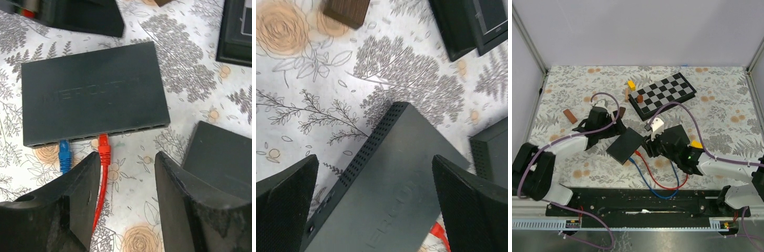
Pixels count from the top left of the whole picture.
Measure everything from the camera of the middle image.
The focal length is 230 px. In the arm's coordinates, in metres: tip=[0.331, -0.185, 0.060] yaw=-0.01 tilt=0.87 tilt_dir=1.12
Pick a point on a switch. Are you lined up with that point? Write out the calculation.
Switch: at (402, 184)
Going straight down, the gripper lands at: (349, 144)
Error right in the picture ≈ 0.038 m
Error up in the picture ≈ -0.034 m
Picture right, in the arm's axes = (cos(yaw), sin(yaw)) = (cos(-0.01), sin(-0.01)) = (1.000, -0.010)
Picture up, in the arm's axes = (-sin(yaw), cos(yaw)) = (0.010, 1.000)
Move = error right × picture right + error up × picture up = 0.038 × (1.000, -0.010) + (-0.034) × (0.010, 1.000) = (0.038, -0.034) m
Target = tip + move = (0.331, -0.185) + (0.038, -0.034) = (0.369, -0.219) m
Length of the move = √(0.038² + (-0.034)²) = 0.051 m
Lined up (within 0.02 m)? 0.051 ≥ 0.02, so no
